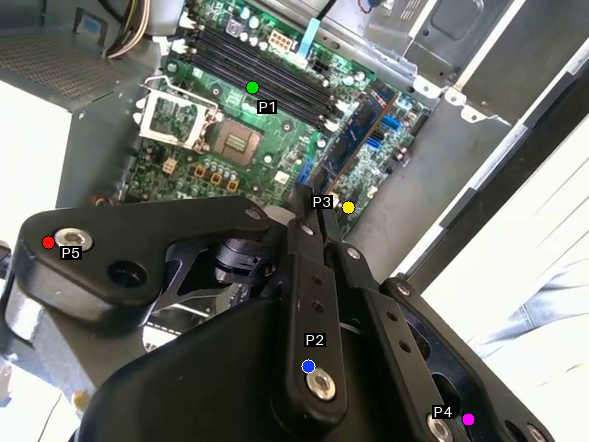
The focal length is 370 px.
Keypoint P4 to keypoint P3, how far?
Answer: About 32.0 cm
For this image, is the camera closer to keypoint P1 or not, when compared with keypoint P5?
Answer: No
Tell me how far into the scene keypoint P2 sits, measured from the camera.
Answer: About 6.5 cm
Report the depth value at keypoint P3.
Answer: About 39.9 cm
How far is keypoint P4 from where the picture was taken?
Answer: About 8.5 cm
